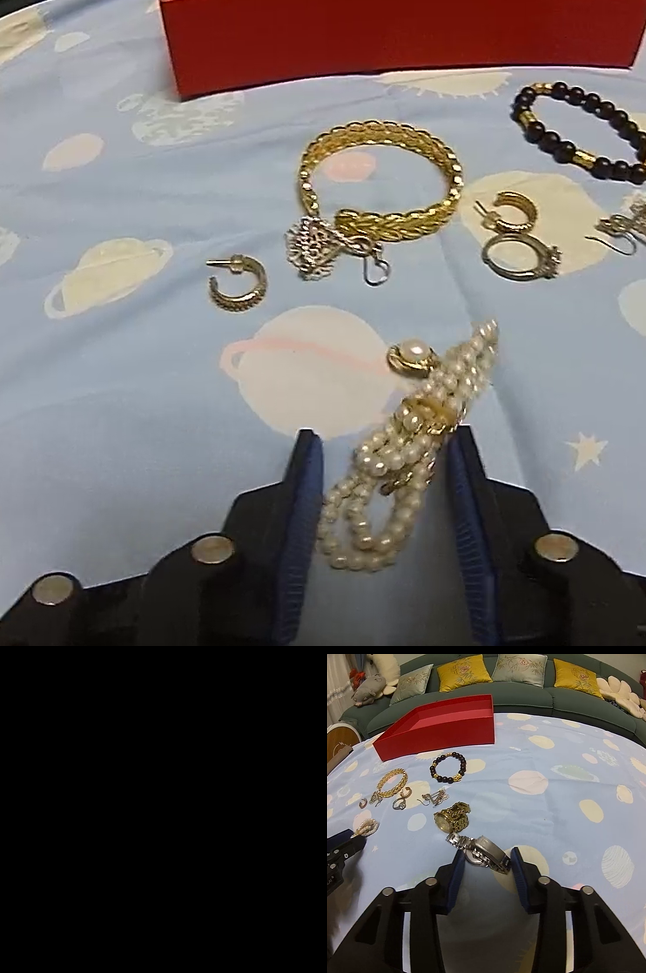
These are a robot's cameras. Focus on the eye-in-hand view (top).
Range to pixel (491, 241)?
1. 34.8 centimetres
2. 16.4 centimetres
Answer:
2
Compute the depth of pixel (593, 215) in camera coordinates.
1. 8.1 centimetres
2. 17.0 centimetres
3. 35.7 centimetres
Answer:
2
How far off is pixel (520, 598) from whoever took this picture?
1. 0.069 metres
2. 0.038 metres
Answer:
1
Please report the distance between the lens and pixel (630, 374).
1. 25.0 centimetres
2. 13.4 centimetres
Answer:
2
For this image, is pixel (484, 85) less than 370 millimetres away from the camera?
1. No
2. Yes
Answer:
2
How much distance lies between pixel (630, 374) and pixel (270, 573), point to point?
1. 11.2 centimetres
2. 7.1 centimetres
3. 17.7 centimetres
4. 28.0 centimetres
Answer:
1
